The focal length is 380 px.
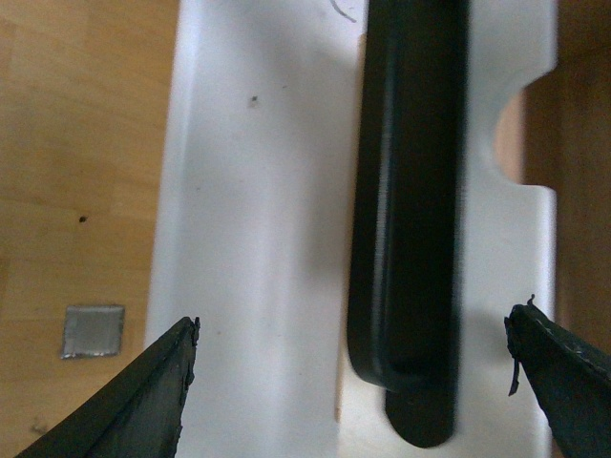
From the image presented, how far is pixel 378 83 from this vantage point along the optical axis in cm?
11.8

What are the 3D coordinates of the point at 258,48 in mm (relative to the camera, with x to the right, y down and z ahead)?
(-37, -142, 290)

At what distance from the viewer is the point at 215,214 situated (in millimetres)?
262

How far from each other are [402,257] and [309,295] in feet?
0.633

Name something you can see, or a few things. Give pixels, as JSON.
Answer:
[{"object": "handle", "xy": [411, 191]}, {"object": "small grey square", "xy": [94, 331]}]

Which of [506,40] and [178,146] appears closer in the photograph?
[506,40]

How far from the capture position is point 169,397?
0.084m

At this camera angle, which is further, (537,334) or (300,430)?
(300,430)

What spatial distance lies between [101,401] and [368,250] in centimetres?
7.5

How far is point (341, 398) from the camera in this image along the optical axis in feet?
0.511

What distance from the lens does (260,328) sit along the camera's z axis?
279mm

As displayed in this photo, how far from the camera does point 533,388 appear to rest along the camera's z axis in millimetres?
92

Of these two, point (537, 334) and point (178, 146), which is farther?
point (178, 146)

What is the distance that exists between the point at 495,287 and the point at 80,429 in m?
0.106

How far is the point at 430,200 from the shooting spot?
0.125m

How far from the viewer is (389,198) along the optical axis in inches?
4.50

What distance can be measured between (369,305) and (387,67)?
7.3 centimetres

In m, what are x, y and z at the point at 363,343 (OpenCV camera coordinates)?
(0.017, 0.032, 0.110)
